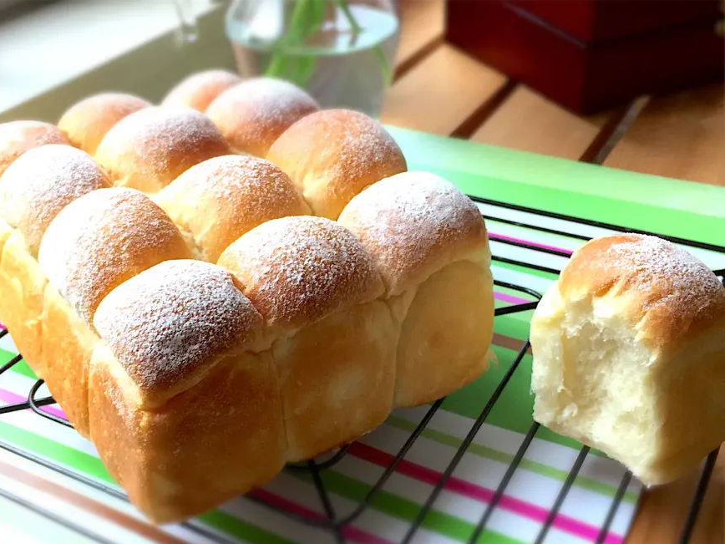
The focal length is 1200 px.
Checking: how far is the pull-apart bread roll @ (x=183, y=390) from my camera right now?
Approx. 38.8 cm.

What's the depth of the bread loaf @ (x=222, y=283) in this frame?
Approx. 40.2 cm.

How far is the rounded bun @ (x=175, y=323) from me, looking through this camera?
Approx. 38.8 cm.

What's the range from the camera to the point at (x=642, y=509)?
Approx. 42.5 cm.

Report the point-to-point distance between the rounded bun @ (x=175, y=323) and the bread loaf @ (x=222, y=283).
Approx. 2.4 cm.

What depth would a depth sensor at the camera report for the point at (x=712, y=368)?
Approx. 41.4 cm.

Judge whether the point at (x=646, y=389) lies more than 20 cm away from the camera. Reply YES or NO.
YES.

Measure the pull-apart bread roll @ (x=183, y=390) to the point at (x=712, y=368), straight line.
Approx. 18.2 cm.

